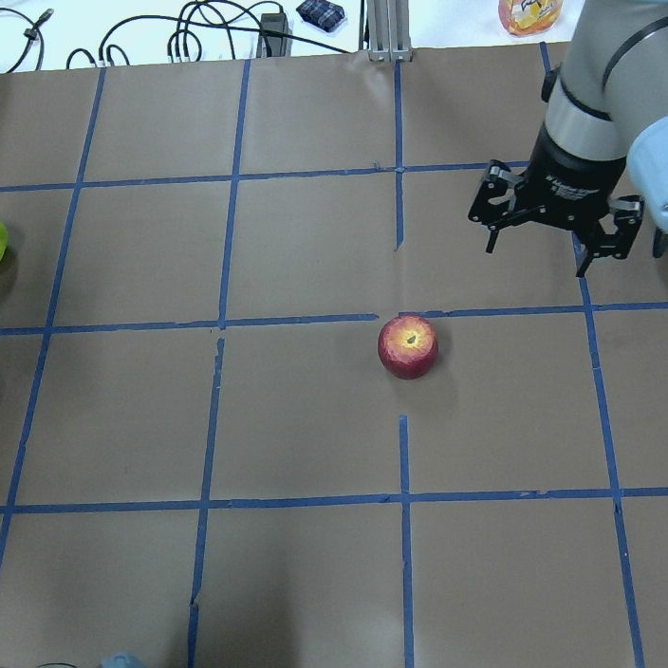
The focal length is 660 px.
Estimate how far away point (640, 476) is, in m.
0.779
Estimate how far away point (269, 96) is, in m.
1.050
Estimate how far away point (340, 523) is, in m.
0.775
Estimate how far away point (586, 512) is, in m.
0.768
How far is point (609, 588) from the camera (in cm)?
73.4
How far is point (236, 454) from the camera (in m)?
0.817
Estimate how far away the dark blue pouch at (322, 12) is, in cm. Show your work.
Actual span ≈ 8.8 cm
Edge pixels: (302, 0), (341, 24)
Span in the image = √((341 − 302)² + (24 − 0)²) = 46 px
Depth = focal length × actual span ÷ span in the image = 660 × 8.8 ÷ 46 = 126.3 cm
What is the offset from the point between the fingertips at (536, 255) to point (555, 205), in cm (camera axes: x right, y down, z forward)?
-1.1, -2.9, -12.0
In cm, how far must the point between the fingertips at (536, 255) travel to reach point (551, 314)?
21.9
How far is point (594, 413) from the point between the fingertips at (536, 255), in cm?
25.5
